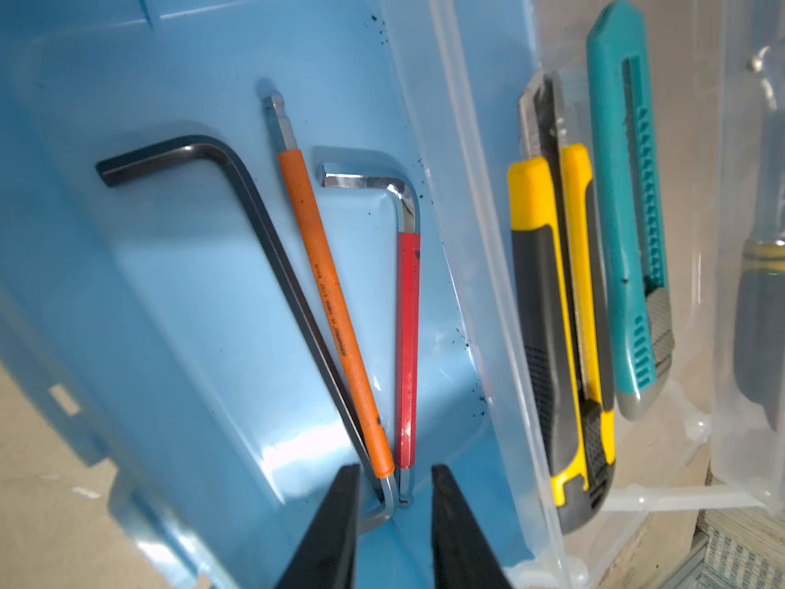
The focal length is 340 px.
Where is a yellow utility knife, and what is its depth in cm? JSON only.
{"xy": [552, 192], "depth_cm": 10.4}
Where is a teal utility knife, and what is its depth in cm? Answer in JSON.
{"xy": [622, 118], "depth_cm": 12.1}
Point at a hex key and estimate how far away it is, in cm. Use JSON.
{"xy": [142, 162], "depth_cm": 12.0}
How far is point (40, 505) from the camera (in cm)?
13.1
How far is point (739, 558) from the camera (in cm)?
51.0
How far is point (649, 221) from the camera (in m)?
0.134
